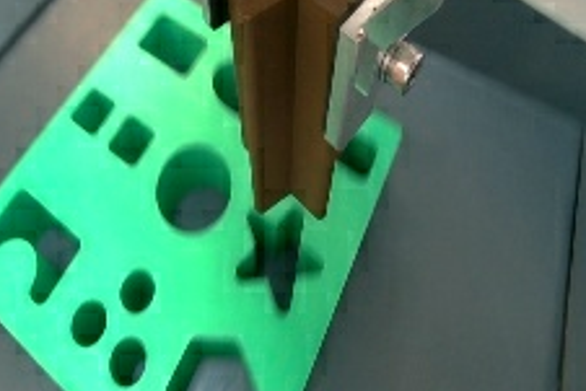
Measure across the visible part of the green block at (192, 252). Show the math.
Real size ≈ 22.9 cm
Opposite edges: (28, 153), (325, 333)
Apparent size = √((325 − 28)² + (333 − 153)²) = 347 px
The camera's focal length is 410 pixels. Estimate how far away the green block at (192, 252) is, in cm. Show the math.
Distance from the camera = focal length × real size / apparent size = 410 × 22.9 / 347 = 27.1 cm
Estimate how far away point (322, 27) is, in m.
0.123
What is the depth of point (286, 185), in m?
0.183
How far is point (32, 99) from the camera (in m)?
0.376
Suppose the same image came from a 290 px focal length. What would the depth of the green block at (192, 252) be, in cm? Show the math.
Distance from the camera = focal length × real size / apparent size = 290 × 22.9 / 347 = 19.1 cm
